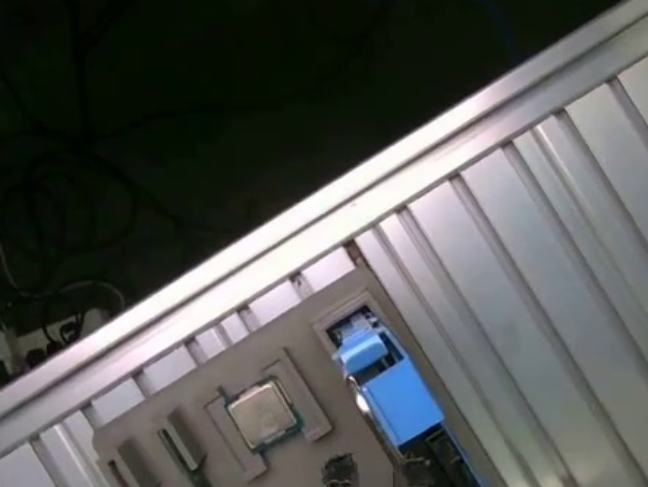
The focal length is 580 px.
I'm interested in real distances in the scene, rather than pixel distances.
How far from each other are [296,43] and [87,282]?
25.40 inches

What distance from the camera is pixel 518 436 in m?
0.361

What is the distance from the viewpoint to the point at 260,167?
117.8cm

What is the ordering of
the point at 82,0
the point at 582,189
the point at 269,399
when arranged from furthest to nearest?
the point at 82,0
the point at 582,189
the point at 269,399

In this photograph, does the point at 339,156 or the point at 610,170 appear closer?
the point at 610,170

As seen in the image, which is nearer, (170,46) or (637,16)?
(637,16)

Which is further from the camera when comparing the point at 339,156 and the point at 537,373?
the point at 339,156

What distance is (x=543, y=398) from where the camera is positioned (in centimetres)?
36.2

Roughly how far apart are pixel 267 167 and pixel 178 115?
0.685 feet

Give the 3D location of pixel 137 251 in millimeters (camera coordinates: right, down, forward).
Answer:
(-380, 17, 1180)

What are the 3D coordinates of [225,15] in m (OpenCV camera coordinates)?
(-0.198, -0.456, 1.180)

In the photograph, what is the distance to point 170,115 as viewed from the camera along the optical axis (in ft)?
3.870

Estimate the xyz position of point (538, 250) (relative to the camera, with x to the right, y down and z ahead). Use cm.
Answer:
(13.6, 0.4, 36.6)

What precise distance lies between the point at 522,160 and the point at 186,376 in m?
0.251

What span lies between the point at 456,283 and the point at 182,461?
197 millimetres

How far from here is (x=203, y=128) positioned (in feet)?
3.869

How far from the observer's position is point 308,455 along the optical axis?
0.352m

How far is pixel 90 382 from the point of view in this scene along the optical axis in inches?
14.37

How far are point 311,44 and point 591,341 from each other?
0.960 meters

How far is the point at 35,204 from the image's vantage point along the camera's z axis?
1186 millimetres

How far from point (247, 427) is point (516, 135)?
0.246 meters

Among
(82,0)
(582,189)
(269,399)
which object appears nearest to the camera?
(269,399)

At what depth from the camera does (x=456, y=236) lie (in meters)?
0.367
